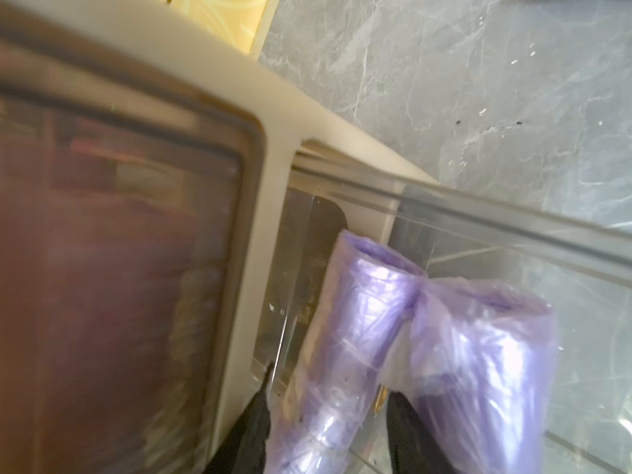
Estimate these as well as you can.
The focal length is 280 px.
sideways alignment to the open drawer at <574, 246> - Right by 139 millimeters.
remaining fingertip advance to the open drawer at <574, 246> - 77 millimeters.
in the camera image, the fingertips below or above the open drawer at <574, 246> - Below.
